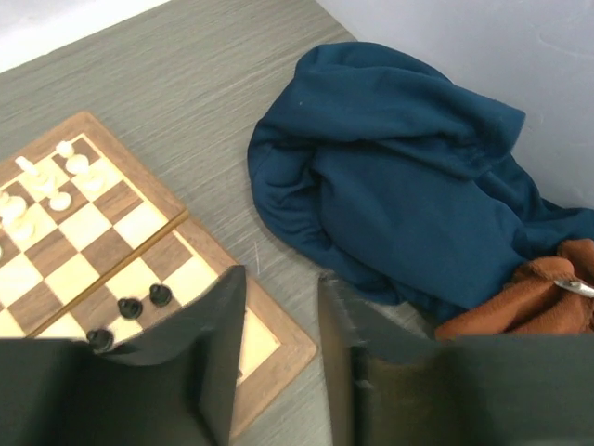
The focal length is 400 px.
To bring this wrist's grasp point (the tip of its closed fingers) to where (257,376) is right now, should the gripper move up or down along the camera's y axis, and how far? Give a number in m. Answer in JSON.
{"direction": "down", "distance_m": 0.085}

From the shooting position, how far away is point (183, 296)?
0.951ft

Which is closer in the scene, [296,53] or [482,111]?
[482,111]

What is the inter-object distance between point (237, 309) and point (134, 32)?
1.410 ft

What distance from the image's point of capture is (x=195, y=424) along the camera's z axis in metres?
0.065

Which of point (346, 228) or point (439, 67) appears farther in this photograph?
point (439, 67)

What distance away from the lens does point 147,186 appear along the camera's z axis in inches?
12.75

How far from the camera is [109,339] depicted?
10.70 inches

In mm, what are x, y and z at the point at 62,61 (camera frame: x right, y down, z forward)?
(-244, -168, 411)

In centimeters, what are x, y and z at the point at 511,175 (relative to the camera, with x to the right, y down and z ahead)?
(19.6, -4.4, 37.0)

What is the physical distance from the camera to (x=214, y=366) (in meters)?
0.080

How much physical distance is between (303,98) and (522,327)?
217 millimetres

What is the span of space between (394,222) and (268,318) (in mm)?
112

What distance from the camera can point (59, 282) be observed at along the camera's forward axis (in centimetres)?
28.7

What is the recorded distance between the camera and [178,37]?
436 millimetres

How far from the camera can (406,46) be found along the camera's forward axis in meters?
0.440

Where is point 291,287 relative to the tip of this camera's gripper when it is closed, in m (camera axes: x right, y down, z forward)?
(0.002, 0.032, 0.175)

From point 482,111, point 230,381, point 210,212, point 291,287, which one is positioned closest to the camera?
point 230,381

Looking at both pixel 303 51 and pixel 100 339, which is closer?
pixel 100 339

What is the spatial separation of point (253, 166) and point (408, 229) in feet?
0.471

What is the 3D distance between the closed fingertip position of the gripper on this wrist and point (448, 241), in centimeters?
15.3

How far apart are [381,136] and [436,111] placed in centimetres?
3.9

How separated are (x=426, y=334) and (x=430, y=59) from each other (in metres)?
0.283

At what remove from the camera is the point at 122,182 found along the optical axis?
0.324 metres

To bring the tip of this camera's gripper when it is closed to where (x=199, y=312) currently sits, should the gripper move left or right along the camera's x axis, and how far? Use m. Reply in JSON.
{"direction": "left", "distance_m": 0.017}

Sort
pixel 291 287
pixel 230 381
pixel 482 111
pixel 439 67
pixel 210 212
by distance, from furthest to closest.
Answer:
pixel 439 67
pixel 210 212
pixel 291 287
pixel 482 111
pixel 230 381

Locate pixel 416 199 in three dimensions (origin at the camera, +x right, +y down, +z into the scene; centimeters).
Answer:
(8.0, -1.6, 27.2)
